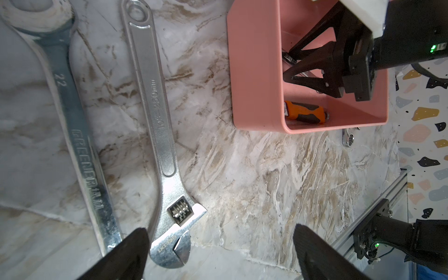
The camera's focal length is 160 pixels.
The gripper is lined up with the salmon-pink storage box located at [266, 24] once it moves 3.7cm right and 11.2cm up.
The side-to-side move that centers the gripper on the wrench located at [179, 211] is 4.2cm left.
Measured along the approach axis, the fingertips are short of the wrench located at [179, 211] by 5.1cm.
